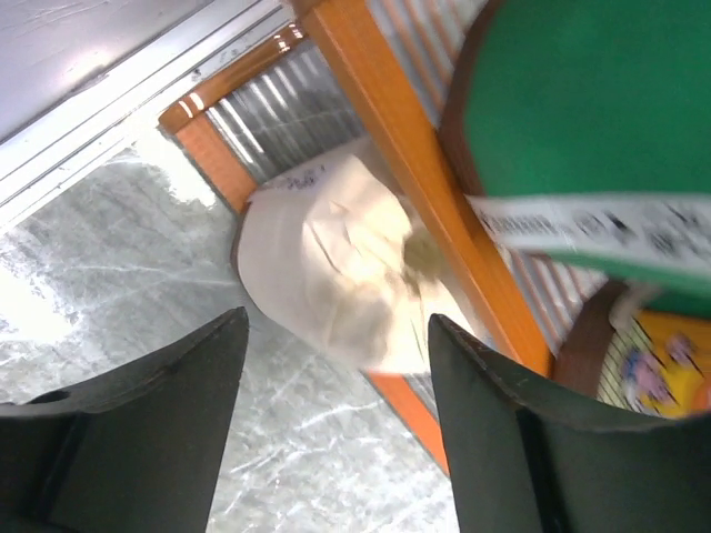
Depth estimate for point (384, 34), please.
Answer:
About 14.8 cm.
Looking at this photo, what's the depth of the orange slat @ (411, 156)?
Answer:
15.2 cm from the camera.
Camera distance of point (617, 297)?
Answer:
Estimated at 19.0 cm.
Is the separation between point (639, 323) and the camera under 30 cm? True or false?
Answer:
true
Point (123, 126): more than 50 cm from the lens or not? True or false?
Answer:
false
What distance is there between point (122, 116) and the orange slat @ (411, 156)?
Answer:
About 19.0 cm.
